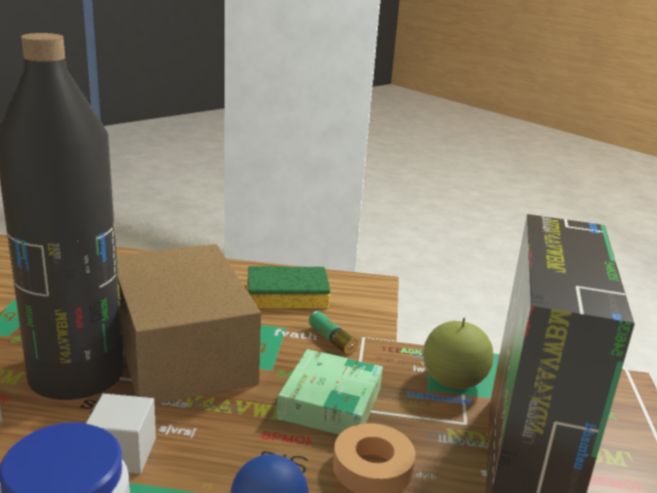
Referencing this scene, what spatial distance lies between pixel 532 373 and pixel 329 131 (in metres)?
1.510

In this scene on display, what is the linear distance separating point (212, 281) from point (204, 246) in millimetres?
79

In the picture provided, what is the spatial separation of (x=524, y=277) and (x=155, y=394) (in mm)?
337

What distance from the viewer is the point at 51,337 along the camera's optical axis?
0.611m

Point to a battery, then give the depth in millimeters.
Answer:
(332, 333), 743 millimeters

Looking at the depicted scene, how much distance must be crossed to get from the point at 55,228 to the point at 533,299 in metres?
0.371

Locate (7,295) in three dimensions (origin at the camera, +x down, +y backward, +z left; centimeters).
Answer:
(5.6, -79.9, 36.2)

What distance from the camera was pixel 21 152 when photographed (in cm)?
54.2

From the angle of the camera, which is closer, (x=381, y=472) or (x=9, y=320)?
(x=381, y=472)

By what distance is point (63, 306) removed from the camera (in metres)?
0.599

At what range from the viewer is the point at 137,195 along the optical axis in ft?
9.024

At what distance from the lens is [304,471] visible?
577 mm

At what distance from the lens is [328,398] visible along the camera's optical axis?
24.57 inches

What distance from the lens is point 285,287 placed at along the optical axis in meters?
0.808

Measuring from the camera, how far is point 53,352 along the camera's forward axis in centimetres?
61.7

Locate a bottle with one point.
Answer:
(60,228)

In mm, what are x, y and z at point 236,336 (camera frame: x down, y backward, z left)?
(82, -646, 84)

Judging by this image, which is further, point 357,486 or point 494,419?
point 494,419

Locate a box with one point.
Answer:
(557, 359)
